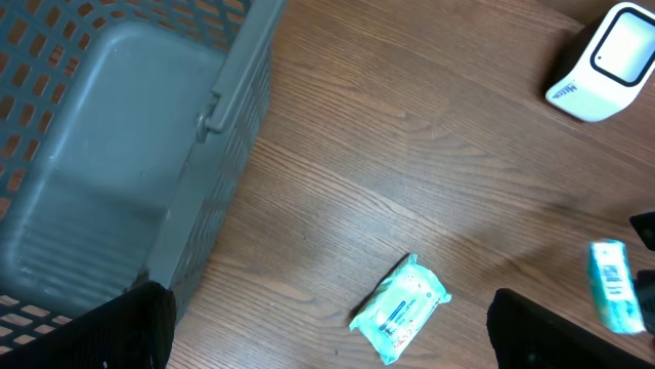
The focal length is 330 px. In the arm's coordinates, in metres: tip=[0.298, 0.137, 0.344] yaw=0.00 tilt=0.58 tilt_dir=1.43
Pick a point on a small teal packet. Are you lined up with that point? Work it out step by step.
Small teal packet: at (392, 317)
Spot straight below the gripper: (304, 242)
Error right in the picture ≈ 0.112 m
Error up in the picture ≈ -0.092 m
Picture right, in the arm's axes = (cos(yaw), sin(yaw)) = (cos(0.00), sin(0.00)) = (1.000, 0.000)
Picture up, in the arm's axes = (-sin(yaw), cos(yaw)) = (0.000, 1.000)
Move = error right × picture right + error up × picture up = 0.112 × (1.000, 0.000) + (-0.092) × (0.000, 1.000) = (0.112, -0.092) m
Goal = tip + move = (0.298, 0.137) + (0.112, -0.092) = (0.410, 0.045) m
Length of the move = √(0.112² + (-0.092)²) = 0.145 m
Lined up (within 0.02 m)? 0.145 ≥ 0.02, so no
